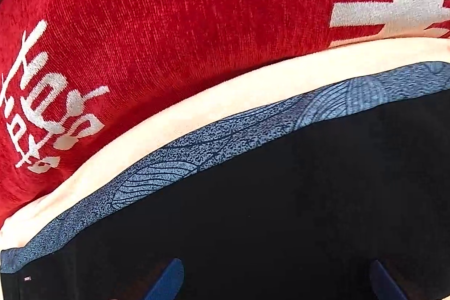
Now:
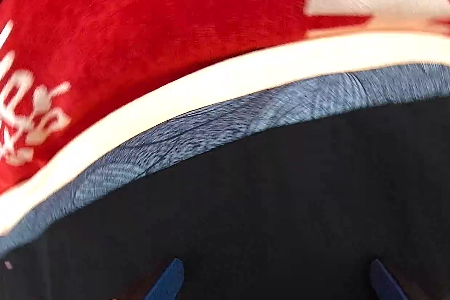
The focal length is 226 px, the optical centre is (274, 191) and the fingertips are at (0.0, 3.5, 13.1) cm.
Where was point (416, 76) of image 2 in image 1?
[423, 73]
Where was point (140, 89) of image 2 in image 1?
[181, 94]
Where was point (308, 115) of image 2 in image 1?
[343, 111]
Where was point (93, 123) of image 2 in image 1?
[129, 128]
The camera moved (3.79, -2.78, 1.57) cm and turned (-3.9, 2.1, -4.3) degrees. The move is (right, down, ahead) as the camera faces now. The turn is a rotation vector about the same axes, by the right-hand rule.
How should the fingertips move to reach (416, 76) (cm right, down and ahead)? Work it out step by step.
Match in image 1: (423, 73)
Lens distortion: too large to triangulate
Depth ≈ 15.9 cm
Right of the camera ≈ 13.2 cm
Down from the camera ≈ -10.7 cm
Offset = (right, down, depth) - fingertips = (13.2, -10.7, 15.9) - (0.0, 3.5, 13.1) = (13.2, -14.2, 2.8) cm
Between the fingers? no
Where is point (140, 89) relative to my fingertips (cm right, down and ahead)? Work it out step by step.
Match in image 1: (181, 94)
Lens distortion: too large to triangulate
Depth ≈ 15.6 cm
Right of the camera ≈ -11.6 cm
Down from the camera ≈ -8.8 cm
Offset = (right, down, depth) - fingertips = (-11.6, -8.8, 15.6) - (0.0, 3.5, 13.1) = (-11.6, -12.3, 2.5) cm
Between the fingers? no
